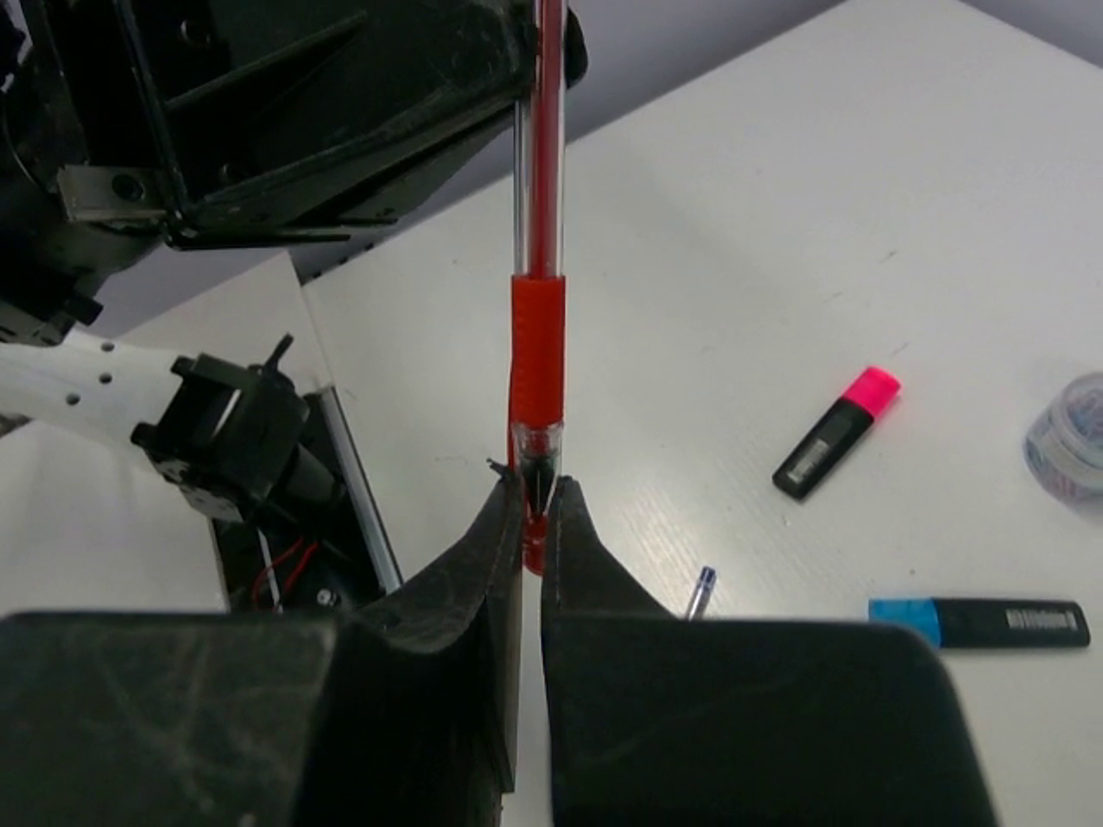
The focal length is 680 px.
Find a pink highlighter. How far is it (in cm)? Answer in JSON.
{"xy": [874, 388], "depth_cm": 44.0}
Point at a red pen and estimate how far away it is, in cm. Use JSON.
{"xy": [538, 159], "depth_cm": 12.1}
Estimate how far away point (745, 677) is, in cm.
3.2
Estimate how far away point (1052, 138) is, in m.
0.536
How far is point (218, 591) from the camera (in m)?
0.490
